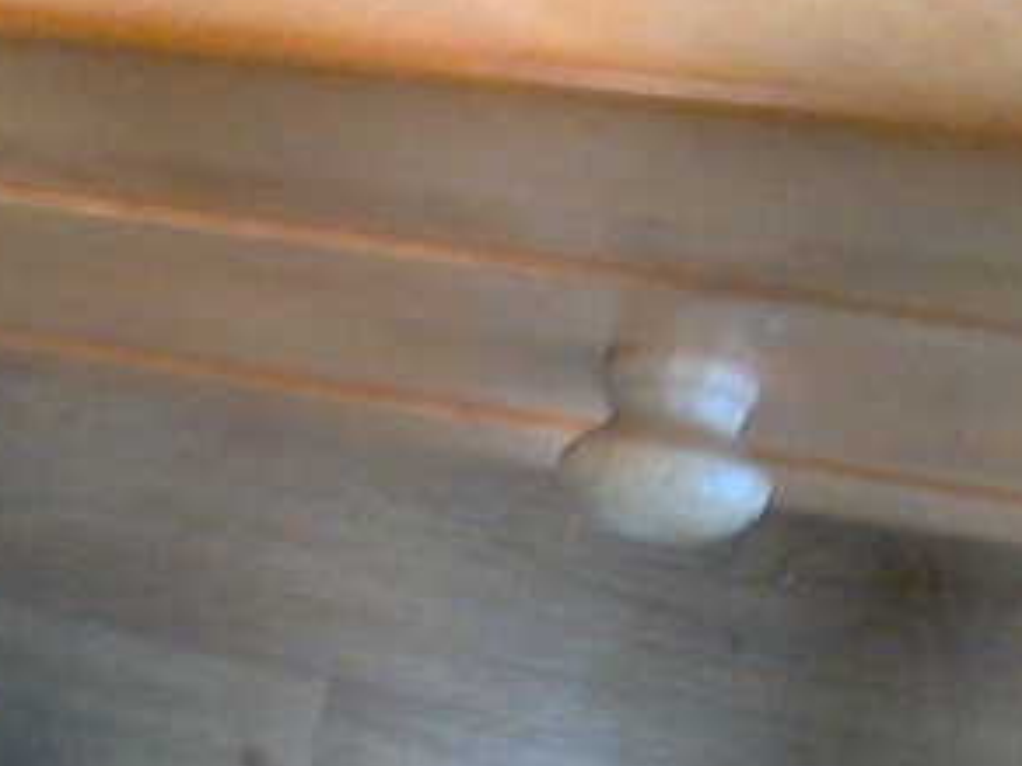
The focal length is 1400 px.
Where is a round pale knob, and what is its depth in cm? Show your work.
Position in the image: (663, 473)
Opposite edges: (665, 355), (665, 540)
Size in pixels = 540 - 355 = 185 px
Physical size ~ 2.2 cm
Depth = focal length * physical size / size in pixels = 1400 * 2.2 / 185 = 16.6 cm
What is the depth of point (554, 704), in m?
0.494
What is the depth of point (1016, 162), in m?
0.108
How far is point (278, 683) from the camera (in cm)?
51.4
